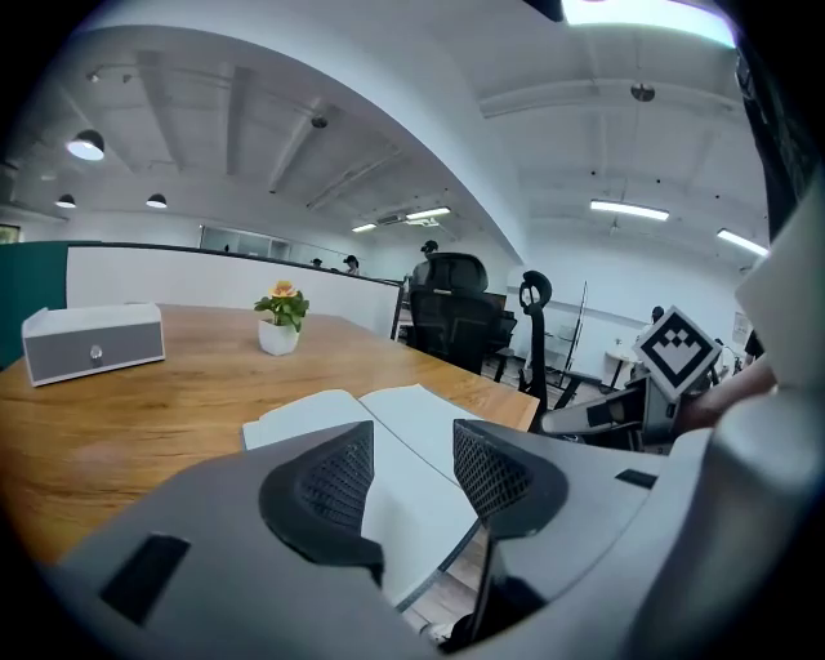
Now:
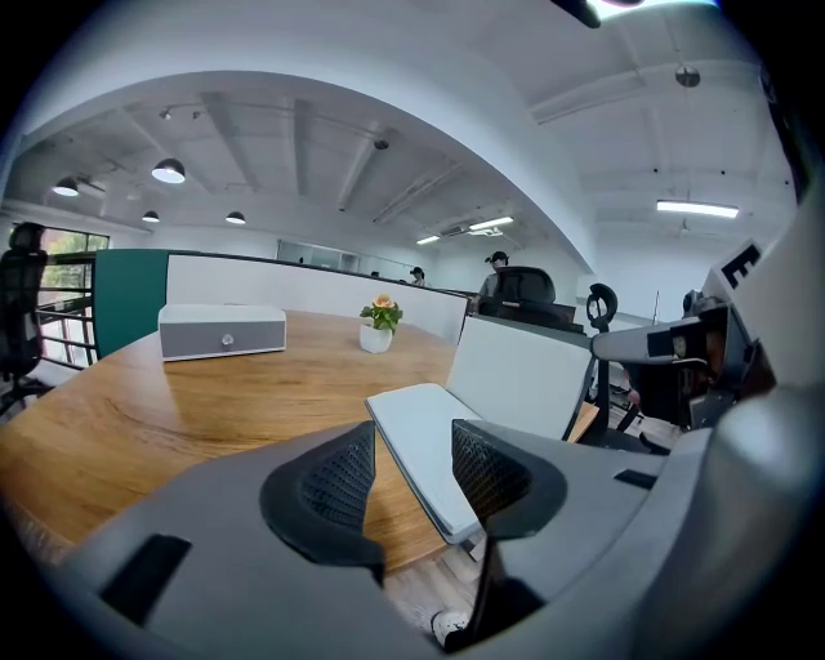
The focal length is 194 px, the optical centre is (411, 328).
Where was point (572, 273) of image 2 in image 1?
[504, 264]
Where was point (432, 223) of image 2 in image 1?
[369, 211]
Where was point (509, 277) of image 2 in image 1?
[441, 264]
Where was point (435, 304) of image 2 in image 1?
[364, 294]
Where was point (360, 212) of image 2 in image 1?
[293, 195]
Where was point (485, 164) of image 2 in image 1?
[425, 150]
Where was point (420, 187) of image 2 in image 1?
[358, 172]
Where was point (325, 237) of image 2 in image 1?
[253, 223]
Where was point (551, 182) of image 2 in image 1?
[489, 175]
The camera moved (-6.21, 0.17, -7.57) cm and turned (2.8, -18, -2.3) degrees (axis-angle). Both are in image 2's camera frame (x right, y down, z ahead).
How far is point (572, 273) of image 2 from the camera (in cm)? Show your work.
In image 1: (504, 264)
Lens distortion: too large to triangulate
Estimated depth ~ 344.4 cm
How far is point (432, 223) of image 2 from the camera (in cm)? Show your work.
In image 1: (369, 211)
Lens distortion: too large to triangulate
Estimated depth ~ 543.3 cm
